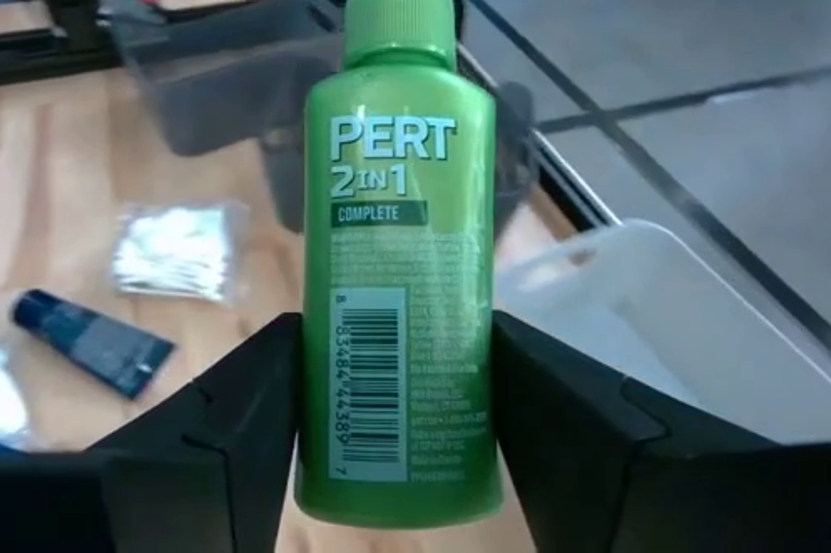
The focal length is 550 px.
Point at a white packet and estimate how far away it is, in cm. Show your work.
Location: (176, 251)
Opposite edges: (120, 239), (236, 254)
Size in pixels = √((236 - 120)² + (254 - 239)²) = 117 px
True size ≈ 8.5 cm
Distance = focal length × true size / size in pixels = 550 × 8.5 / 117 = 40.0 cm
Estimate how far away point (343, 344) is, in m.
0.090
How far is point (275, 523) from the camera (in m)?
0.084
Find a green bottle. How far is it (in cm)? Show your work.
Location: (398, 453)
Opposite edges: (306, 252), (492, 252)
Size in pixels = 492 - 306 = 186 px
True size ≈ 3.2 cm
Distance = focal length × true size / size in pixels = 550 × 3.2 / 186 = 9.5 cm
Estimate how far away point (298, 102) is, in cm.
46.5
